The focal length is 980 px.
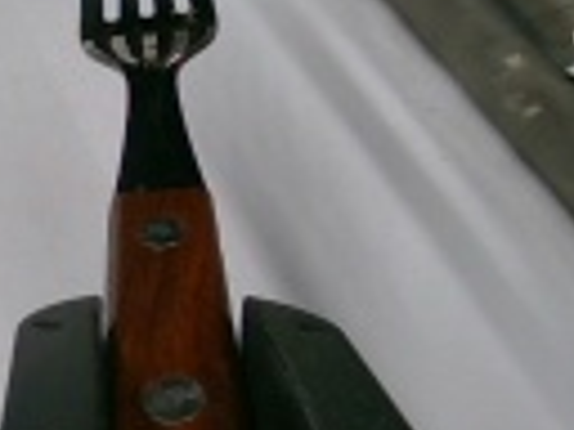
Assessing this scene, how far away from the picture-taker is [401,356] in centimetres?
21.0

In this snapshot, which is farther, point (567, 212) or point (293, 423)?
point (567, 212)

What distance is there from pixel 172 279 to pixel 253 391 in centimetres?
1.6

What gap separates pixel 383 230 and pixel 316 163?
0.024 m

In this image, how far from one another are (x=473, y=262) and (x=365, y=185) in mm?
30

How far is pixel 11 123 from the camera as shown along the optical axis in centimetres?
24.2

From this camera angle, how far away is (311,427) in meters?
0.076

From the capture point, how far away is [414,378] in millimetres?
207

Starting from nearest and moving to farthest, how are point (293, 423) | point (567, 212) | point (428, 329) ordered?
point (293, 423), point (428, 329), point (567, 212)

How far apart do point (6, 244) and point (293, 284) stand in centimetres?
6.6

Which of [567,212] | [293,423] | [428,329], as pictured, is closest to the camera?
[293,423]

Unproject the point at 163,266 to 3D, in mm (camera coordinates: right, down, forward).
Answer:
(-13, 6, 105)

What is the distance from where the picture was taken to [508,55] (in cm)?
23.0

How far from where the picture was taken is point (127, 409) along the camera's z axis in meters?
0.086

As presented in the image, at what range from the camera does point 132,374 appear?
0.295 feet

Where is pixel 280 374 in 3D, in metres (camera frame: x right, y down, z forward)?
(-0.001, 0.014, 0.086)

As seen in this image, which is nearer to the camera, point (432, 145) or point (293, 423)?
point (293, 423)

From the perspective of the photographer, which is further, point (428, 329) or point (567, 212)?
point (567, 212)

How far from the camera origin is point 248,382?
3.69 inches

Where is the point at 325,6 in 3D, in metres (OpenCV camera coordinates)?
(0.009, -0.054, 0.269)

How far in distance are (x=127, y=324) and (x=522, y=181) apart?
15.9cm

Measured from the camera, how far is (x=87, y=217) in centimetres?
22.6

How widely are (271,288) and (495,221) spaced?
5.2 centimetres
